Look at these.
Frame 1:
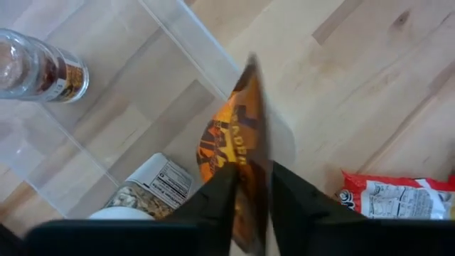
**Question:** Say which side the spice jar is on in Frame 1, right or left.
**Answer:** left

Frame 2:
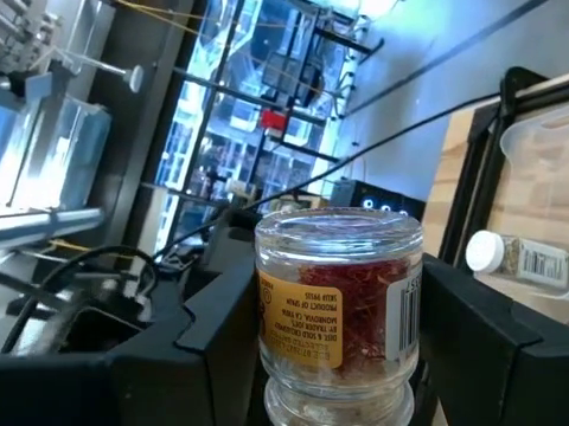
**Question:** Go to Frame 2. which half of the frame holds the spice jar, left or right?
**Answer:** right

